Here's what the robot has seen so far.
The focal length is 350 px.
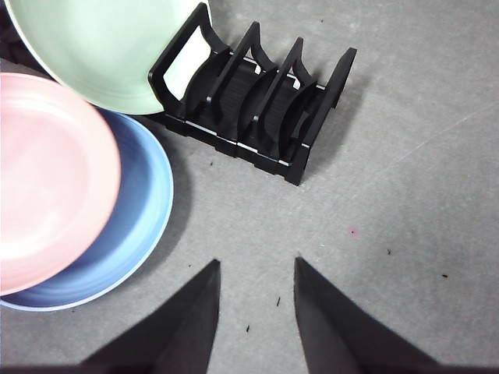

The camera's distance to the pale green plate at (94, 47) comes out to 34 centimetres.
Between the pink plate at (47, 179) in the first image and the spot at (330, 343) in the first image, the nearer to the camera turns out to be the spot at (330, 343) in the first image.
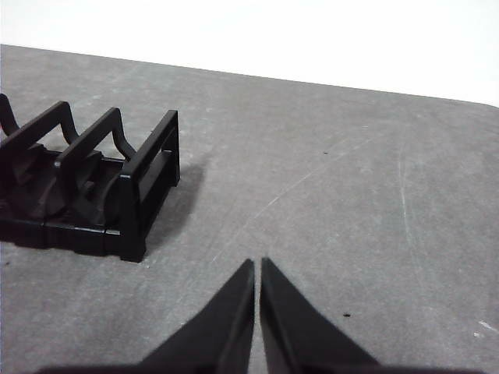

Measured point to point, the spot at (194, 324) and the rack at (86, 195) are 24 centimetres apart.
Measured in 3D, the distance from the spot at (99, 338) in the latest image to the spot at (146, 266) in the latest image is 6 centimetres.
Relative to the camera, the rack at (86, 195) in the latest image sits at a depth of 29 centimetres.
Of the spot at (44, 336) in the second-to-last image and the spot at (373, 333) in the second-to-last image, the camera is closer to the spot at (373, 333) in the second-to-last image.
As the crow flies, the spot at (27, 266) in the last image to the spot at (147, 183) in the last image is 10 centimetres.
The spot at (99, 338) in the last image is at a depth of 22 centimetres.
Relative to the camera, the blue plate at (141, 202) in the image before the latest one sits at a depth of 35 centimetres.
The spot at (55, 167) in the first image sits 36 centimetres from the camera.
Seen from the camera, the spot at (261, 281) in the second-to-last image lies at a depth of 32 centimetres.
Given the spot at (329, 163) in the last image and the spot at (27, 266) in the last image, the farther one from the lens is the spot at (329, 163) in the last image.
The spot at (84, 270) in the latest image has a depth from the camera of 26 centimetres.
